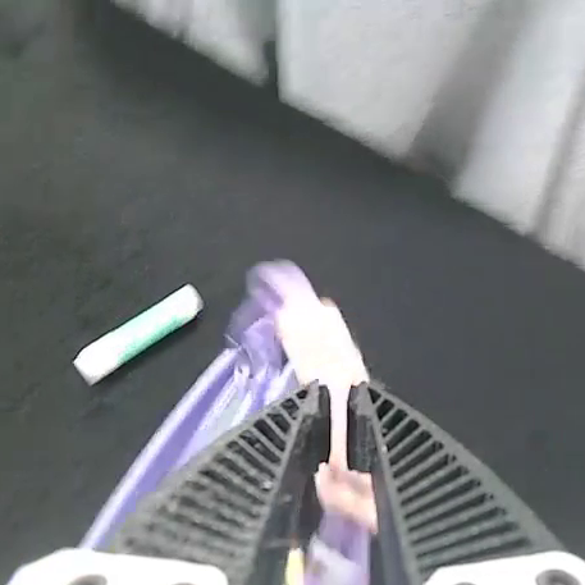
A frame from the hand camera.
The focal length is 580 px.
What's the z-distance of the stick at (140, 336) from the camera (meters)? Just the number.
0.41
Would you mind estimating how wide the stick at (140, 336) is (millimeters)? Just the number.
24
